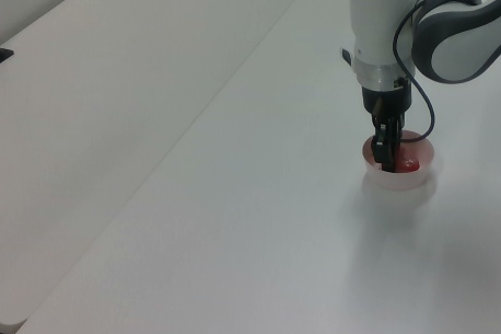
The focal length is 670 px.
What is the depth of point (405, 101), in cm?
98.5
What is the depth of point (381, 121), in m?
1.000
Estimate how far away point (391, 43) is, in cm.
90.5
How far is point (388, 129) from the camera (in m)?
1.005
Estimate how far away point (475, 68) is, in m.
0.820
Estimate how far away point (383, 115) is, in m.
0.992
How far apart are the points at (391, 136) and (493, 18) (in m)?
0.291
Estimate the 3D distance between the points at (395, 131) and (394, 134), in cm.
0.4
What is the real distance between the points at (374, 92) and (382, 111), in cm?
3.1
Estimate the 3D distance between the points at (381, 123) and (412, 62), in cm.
10.8
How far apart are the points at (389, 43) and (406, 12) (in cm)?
4.7
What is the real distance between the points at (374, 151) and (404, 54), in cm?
16.7
